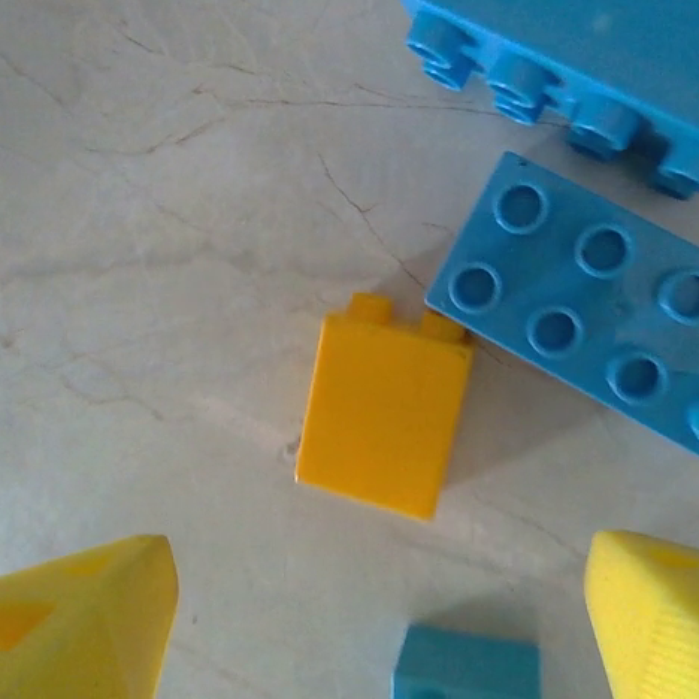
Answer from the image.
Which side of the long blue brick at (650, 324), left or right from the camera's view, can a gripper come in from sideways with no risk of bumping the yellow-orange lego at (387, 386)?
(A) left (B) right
(B)
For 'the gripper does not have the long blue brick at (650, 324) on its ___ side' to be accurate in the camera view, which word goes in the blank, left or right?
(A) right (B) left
(B)
